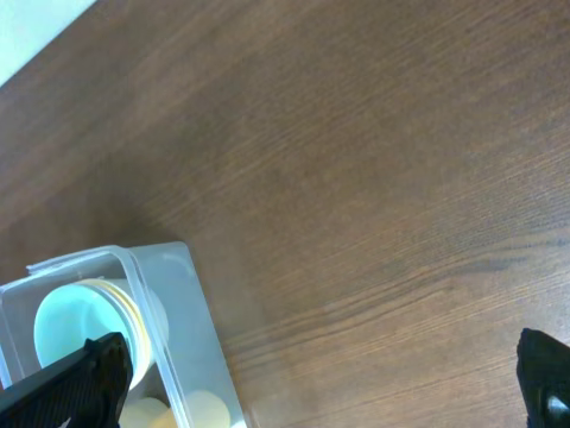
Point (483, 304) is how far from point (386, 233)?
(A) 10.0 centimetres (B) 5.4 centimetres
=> A
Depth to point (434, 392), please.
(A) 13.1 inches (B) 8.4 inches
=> A
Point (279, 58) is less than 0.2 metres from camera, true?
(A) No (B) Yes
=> A
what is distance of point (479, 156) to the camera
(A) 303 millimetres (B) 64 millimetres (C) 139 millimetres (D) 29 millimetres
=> A
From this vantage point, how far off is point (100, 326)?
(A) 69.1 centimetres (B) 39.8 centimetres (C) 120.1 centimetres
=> B
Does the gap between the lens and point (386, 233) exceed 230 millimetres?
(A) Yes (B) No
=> A
